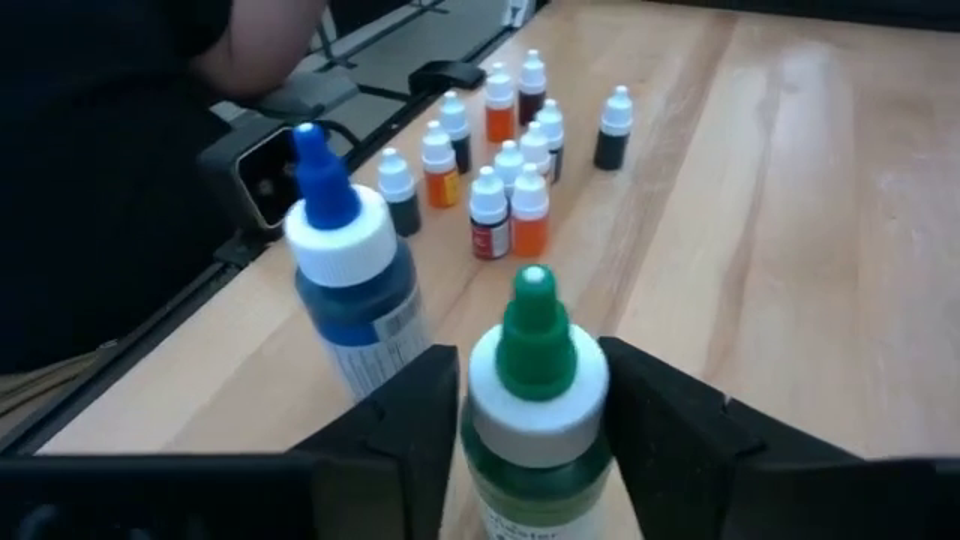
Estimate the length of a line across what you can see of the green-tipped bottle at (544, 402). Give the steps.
True span ~ 2.5 cm
Edge pixels: (467, 402), (603, 402)
Span in the image = 603 - 467 = 136 px
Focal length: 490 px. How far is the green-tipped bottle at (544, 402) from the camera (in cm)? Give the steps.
Distance from the camera = focal length * true span / span in the image = 490 * 2.5 / 136 = 9.0 cm
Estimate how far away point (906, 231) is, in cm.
24.7
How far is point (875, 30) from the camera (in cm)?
41.6
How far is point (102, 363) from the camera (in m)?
0.215
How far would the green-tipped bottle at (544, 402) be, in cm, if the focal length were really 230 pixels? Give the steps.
Distance from the camera = focal length * true span / span in the image = 230 * 2.5 / 136 = 4.2 cm
